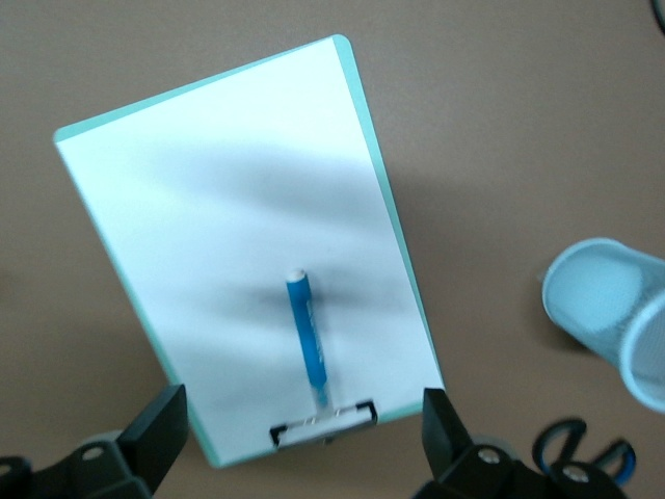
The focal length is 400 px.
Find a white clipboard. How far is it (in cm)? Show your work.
Pixel: (208, 208)
Edges: (198, 82), (319, 438)
Apparent span = sqrt((319 - 198)**2 + (438 - 82)**2) = 376 px
Physical span ~ 30.5 cm
Depth = focal length * physical span / apparent span = 400 * 30.5 / 376 = 32.4 cm
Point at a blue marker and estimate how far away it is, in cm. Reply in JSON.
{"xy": [308, 338], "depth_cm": 32.0}
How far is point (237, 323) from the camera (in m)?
0.33
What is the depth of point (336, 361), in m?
0.34
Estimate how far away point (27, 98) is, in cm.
28.1
